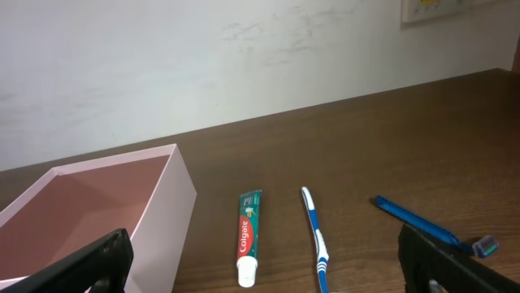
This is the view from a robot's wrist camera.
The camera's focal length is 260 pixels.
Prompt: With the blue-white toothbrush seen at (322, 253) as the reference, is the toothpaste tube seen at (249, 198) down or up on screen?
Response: up

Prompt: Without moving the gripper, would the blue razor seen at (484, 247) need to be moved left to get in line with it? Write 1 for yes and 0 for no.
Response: 1

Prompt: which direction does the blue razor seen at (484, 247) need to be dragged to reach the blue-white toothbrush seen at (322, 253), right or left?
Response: left

